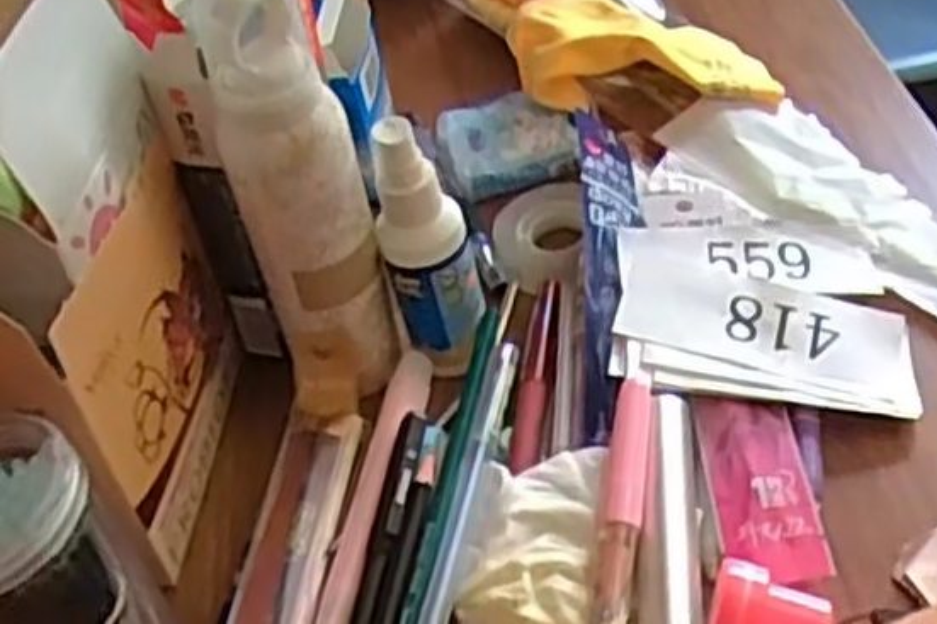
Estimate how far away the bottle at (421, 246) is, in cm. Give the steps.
Endpoints: (389, 115), (462, 374)
Real size ≈ 10.2 cm
Size in the image = √((462 − 389)² + (374 − 115)²) = 269 px
Focal length ≈ 1210 px
Distance from the camera = focal length × real size / size in the image = 1210 × 10.2 / 269 = 45.9 cm
